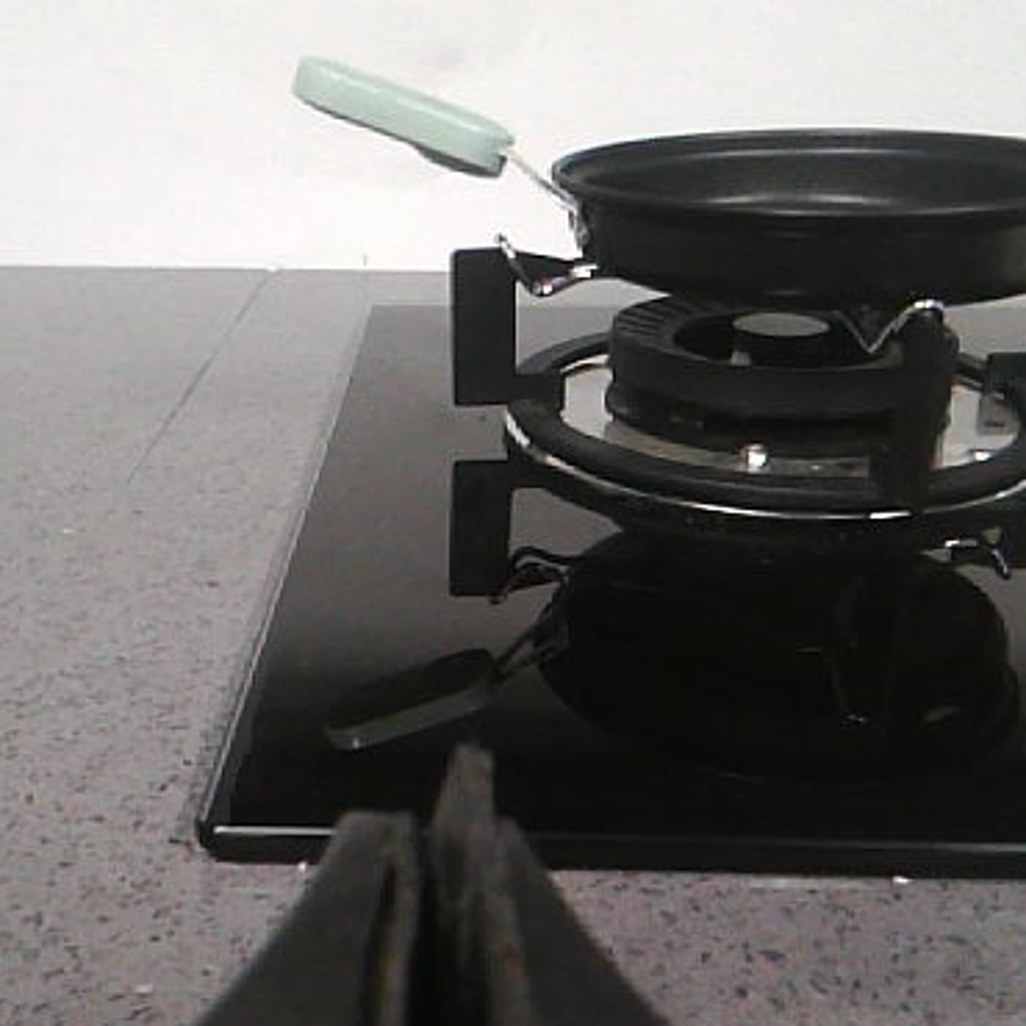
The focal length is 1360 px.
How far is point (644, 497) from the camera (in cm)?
39.1
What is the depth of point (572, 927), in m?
0.098
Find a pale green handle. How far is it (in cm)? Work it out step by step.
Location: (445, 131)
Opposite edges: (297, 78), (502, 154)
Size in the image = √((502 − 297)² + (154 − 78)²) = 219 px
Physical size ≈ 6.1 cm
Depth = focal length × physical size / size in the image = 1360 × 6.1 / 219 = 37.9 cm
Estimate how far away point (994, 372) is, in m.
0.467
